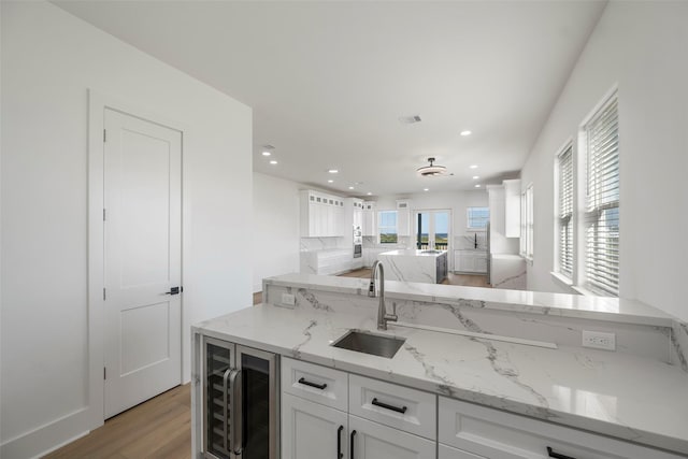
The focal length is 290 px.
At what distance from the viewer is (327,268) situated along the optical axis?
8.38m

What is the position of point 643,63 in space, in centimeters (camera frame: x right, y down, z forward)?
(146, -81, 141)

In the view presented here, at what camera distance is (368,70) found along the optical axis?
2520 mm

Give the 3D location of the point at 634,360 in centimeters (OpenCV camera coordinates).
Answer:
(119, 54, 118)

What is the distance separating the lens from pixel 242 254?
3201 millimetres

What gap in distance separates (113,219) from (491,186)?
7.29 meters

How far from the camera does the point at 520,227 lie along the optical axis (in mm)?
6305

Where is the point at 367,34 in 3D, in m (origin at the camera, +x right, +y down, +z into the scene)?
(0.16, -1.39, 2.06)

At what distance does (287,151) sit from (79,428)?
4115mm

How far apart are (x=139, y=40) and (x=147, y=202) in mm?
1201

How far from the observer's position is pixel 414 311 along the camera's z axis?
1658mm

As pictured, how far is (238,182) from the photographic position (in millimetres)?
3145

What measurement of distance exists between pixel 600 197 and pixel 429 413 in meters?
2.09

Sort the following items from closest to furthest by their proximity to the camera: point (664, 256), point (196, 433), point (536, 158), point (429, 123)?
point (664, 256), point (196, 433), point (429, 123), point (536, 158)

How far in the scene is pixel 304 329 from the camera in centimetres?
160

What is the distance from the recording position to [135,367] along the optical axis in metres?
2.26

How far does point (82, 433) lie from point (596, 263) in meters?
3.84

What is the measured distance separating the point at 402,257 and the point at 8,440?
5720mm

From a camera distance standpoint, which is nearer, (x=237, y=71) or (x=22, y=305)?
(x=22, y=305)

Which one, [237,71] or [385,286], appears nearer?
[385,286]

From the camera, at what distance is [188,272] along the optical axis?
2607 millimetres

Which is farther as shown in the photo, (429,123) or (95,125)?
(429,123)

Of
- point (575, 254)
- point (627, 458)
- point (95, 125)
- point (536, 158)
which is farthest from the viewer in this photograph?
point (536, 158)
